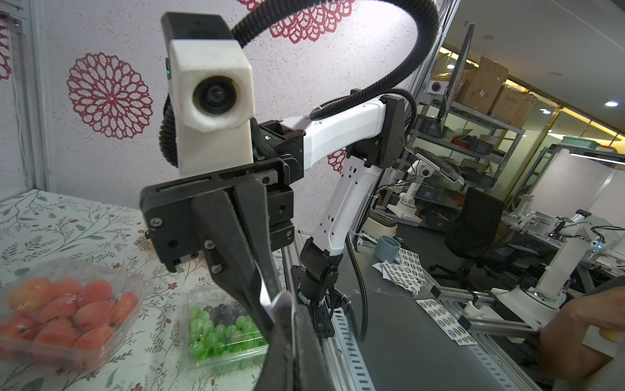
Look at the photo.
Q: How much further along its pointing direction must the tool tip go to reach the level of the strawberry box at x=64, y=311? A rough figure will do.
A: 137 mm
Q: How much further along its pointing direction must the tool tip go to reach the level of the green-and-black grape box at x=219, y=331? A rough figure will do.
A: 159 mm
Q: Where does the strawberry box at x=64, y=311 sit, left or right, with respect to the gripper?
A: left
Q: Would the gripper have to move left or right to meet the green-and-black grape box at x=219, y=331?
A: left
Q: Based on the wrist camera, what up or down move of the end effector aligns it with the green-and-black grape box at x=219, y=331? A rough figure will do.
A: down by 259 mm
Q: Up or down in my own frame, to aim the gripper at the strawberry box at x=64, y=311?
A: down
